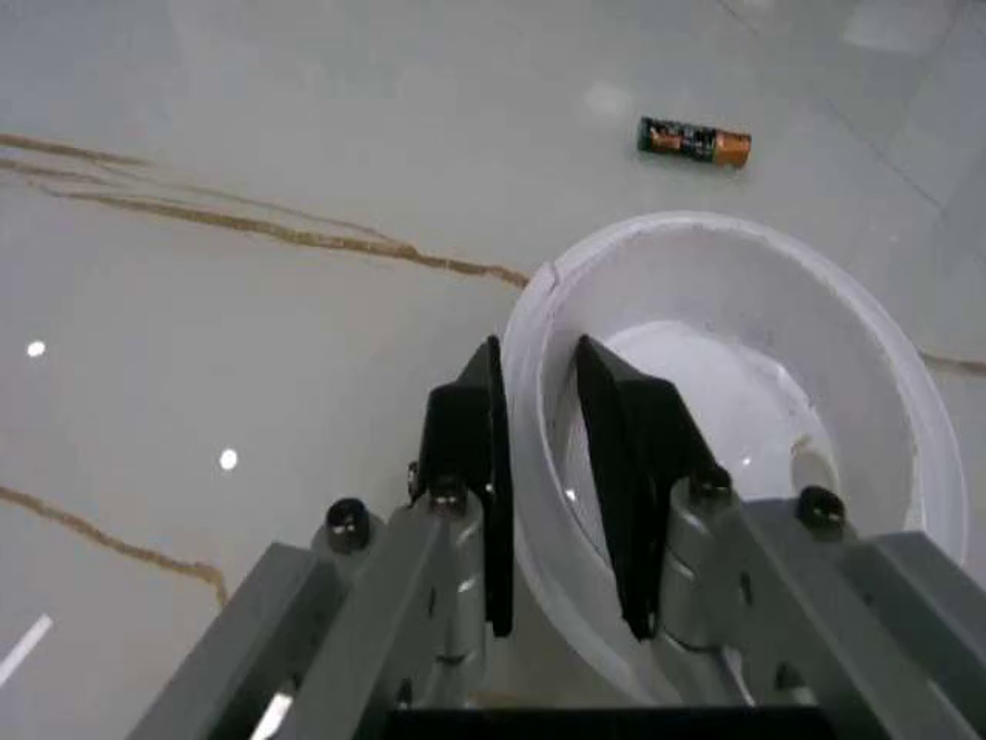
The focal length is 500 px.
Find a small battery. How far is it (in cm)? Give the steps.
Location: (663, 137)
Endpoints: (639, 132), (749, 152)
Span in pixels = √((749 - 639)² + (152 - 132)²) = 112 px
Physical span ≈ 4.2 cm
Distance = focal length · physical span / span in pixels = 500 · 4.2 / 112 = 18.8 cm
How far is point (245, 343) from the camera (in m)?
0.142
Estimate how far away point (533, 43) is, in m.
0.242
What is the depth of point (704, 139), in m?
0.190
